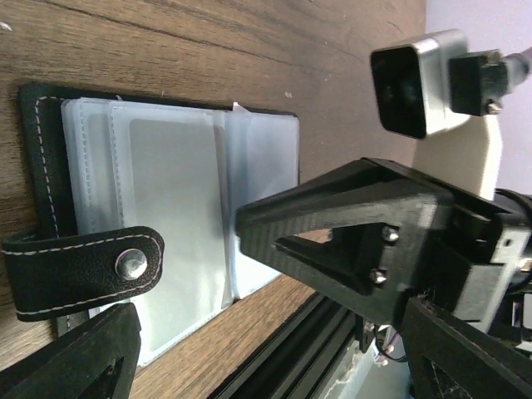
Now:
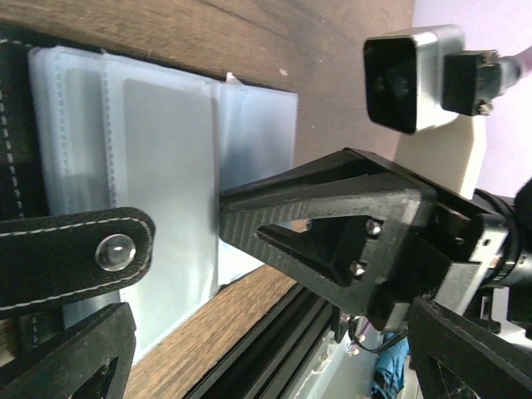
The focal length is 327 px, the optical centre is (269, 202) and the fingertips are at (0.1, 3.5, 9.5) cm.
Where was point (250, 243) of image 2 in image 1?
[268, 255]
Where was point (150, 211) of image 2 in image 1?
[159, 229]
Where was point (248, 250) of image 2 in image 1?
[266, 262]
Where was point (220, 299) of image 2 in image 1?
[237, 308]
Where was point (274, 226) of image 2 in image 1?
[294, 237]
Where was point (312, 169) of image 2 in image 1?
[327, 181]
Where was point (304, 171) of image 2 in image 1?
[319, 183]
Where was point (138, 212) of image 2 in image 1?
[149, 230]
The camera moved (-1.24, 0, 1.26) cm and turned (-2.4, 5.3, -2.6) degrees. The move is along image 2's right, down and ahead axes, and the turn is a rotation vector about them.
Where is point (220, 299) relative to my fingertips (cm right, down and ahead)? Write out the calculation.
Same point in image 1: (237, 308)
Lens distortion: small
Corrected for the turn = (237, 308) rotated by (2.4, -5.3, 2.6) degrees = (202, 292)
Disparity in x = 202 − 220 = -18 px
Pixels from centre = 202 − 269 = -67 px
Depth = (focal length × move right − pixels from centre × move ahead) ÷ disparity = (327 × (-1.24) − (-67) × 1.26) ÷ (-18) = (-405.48 − (-84.42)) ÷ (-18) = -321.06 ÷ (-18) = 17.8 cm
Right of the camera = (x − centre x) × depth ÷ focal length = (220 − 269) × 17.8 ÷ 327 = -2.7 cm
Down from the camera = (y − centre y) × depth ÷ focal length = (299 − 202) × 17.8 ÷ 327 = 5.3 cm
From the fingertips = (right, down, depth) − fingertips = (-2.7, 5.3, 17.8) − (0.1, 3.5, 9.5) = (-2.8, 1.8, 8.3) cm
Would the fingertips close on that exact spot? no
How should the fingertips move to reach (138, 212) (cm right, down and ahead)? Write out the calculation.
Same point in image 1: (149, 230)
Lens distortion: small
Corrected for the turn = (149, 230) rotated by (2.4, -5.3, 2.6) degrees = (113, 211)
Disparity in x = 113 − 138 = -25 px
Pixels from centre = 113 − 269 = -156 px
Depth = (focal length × move right − pixels from centre × move ahead) ÷ disparity = (327 × (-1.24) − (-156) × 1.26) ÷ (-25) = (-405.48 − (-196.56)) ÷ (-25) = -208.92 ÷ (-25) = 8.4 cm
Right of the camera = (x − centre x) × depth ÷ focal length = (138 − 269) × 8.4 ÷ 327 = -3.4 cm
Down from the camera = (y − centre y) × depth ÷ focal length = (212 − 202) × 8.4 ÷ 327 = 0.3 cm
From the fingertips = (right, down, depth) − fingertips = (-3.4, 0.3, 8.4) − (0.1, 3.5, 9.5) = (-3.5, -3.2, -1.1) cm
Would the fingertips close on that exact spot? no
